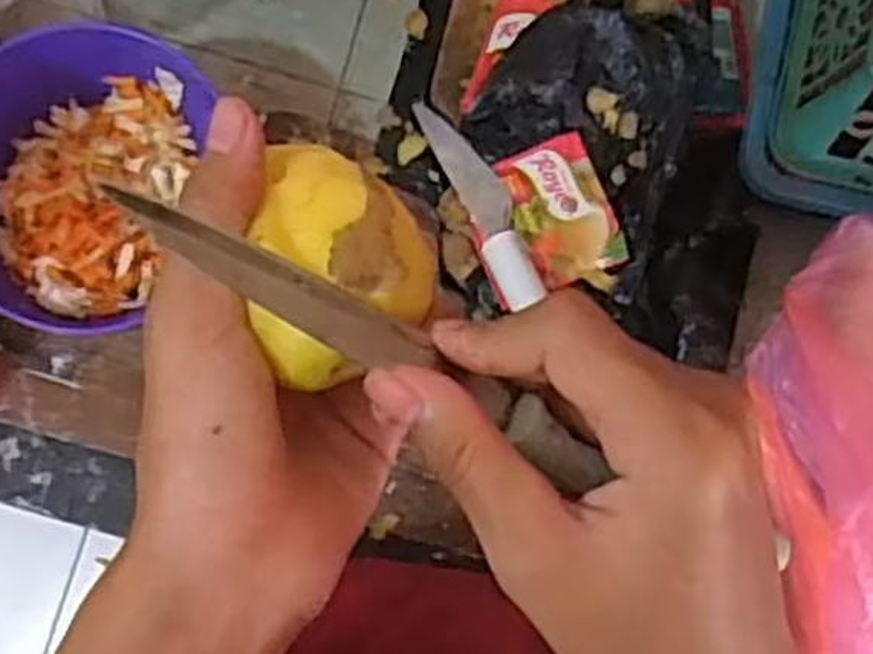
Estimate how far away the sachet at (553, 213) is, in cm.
61.0
